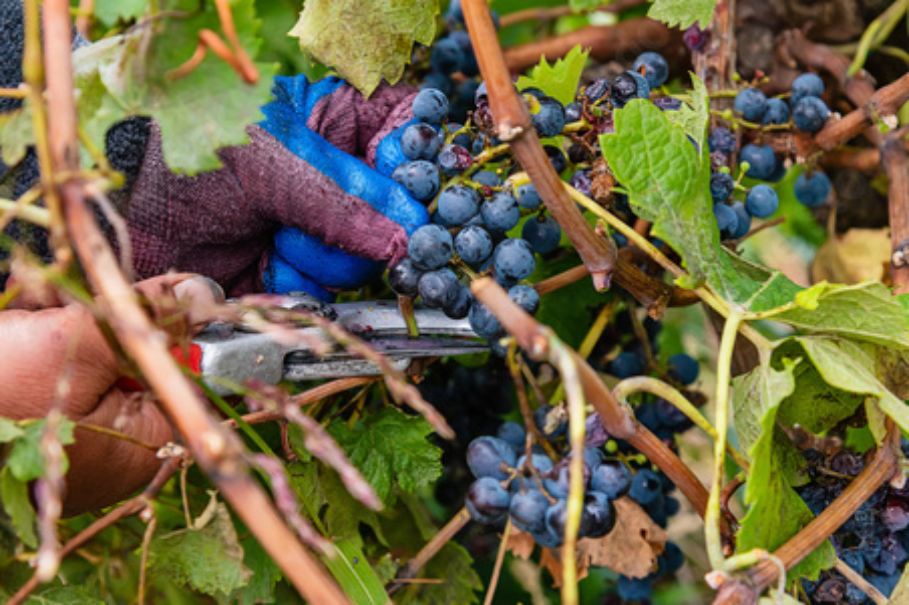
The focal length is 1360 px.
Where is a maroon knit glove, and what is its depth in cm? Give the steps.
Position in the image: (264, 197)
Endpoints: (131, 246), (409, 117)
Size in the image = sqrt((409 - 131)^2 + (246 - 117)^2) = 306 px
Physical size: about 10.2 cm
Depth = focal length * physical size / size in the image = 1360 * 10.2 / 306 = 45.3 cm
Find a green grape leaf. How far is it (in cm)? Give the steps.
Position in the image: (773, 469)
Endpoints: (757, 368), (791, 577)
Size in the image = sqrt((791 - 757)^2 + (577 - 368)^2) = 212 px
Physical size: about 6.3 cm
Depth = focal length * physical size / size in the image = 1360 * 6.3 / 212 = 40.4 cm
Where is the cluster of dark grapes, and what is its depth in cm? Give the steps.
Position in the image: (765, 155)
Endpoints: (722, 236), (807, 75)
Size in the image = sqrt((807 - 722)^2 + (236 - 75)^2) = 182 px
Physical size: about 7.1 cm
Depth = focal length * physical size / size in the image = 1360 * 7.1 / 182 = 53.1 cm
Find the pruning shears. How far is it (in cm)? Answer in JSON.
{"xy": [300, 362], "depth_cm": 44.3}
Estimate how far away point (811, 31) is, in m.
0.62
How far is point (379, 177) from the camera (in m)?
0.46
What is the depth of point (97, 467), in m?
0.42
